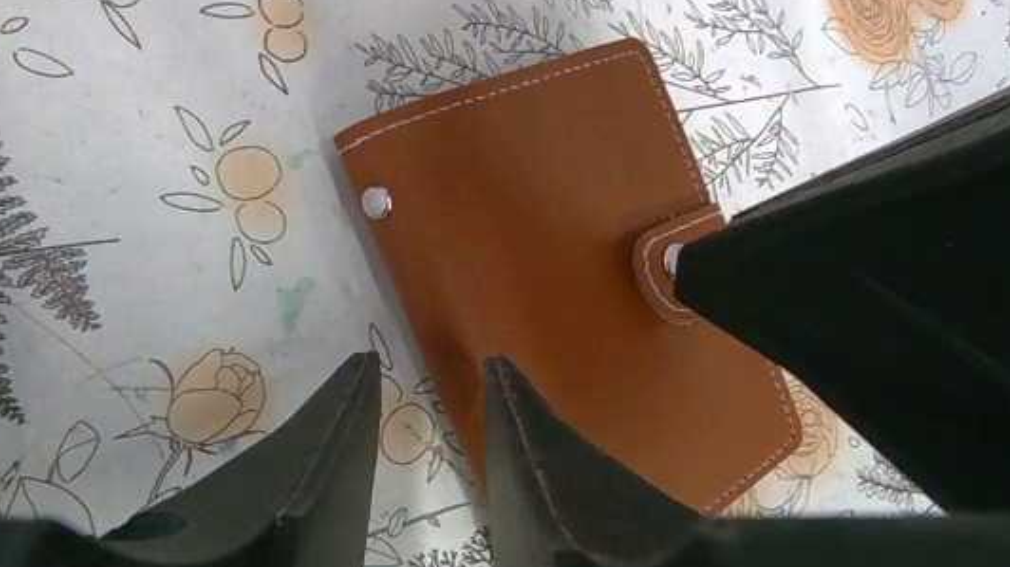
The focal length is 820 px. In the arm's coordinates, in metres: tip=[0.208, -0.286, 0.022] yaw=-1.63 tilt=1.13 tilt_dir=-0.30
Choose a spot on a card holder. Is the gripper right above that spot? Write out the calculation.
Card holder: pixel (526, 184)
Going straight down, the gripper lands at: (391, 379)
Error right in the image ≈ 0.022 m
Error up in the image ≈ 0.039 m
Image right, in the arm's axes = (cos(yaw), sin(yaw)) = (cos(-1.63), sin(-1.63)) = (-0.059, -0.998)
Image up, in the arm's axes = (-sin(yaw), cos(yaw)) = (0.998, -0.059)
Move = error right * image right + error up * image up = 0.022 * (-0.059, -0.998) + 0.039 * (0.998, -0.059) = (0.038, -0.024) m
Target = tip + move = (0.208, -0.286) + (0.038, -0.024) = (0.246, -0.310) m
Distance to move = sqrt(0.038^2 + (-0.024)^2) = 0.045 m
Lined up (within 0.02 m)? 0.045 >= 0.02, so no
